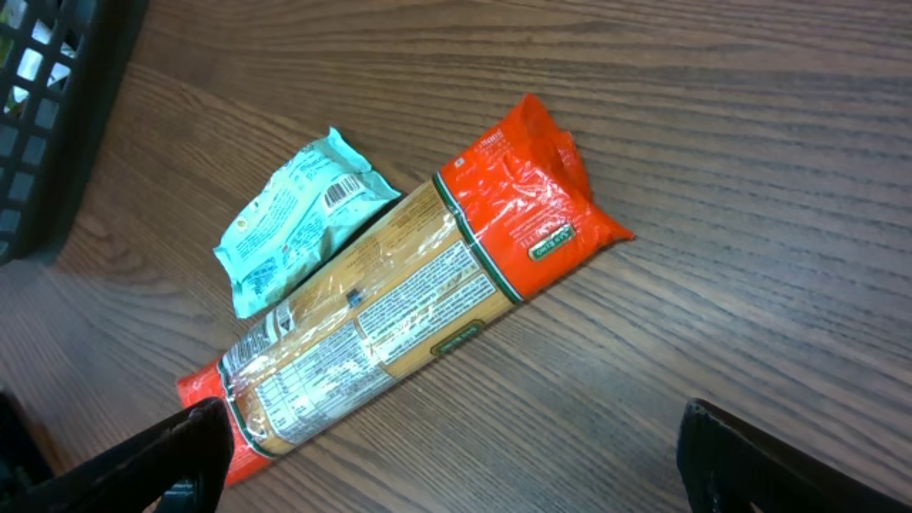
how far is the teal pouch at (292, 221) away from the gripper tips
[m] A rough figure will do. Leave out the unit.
0.24
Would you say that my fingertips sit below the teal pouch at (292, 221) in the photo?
yes
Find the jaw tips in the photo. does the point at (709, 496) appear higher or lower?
lower
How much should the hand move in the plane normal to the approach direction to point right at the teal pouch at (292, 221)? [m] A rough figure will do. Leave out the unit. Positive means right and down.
-0.11, 0.04
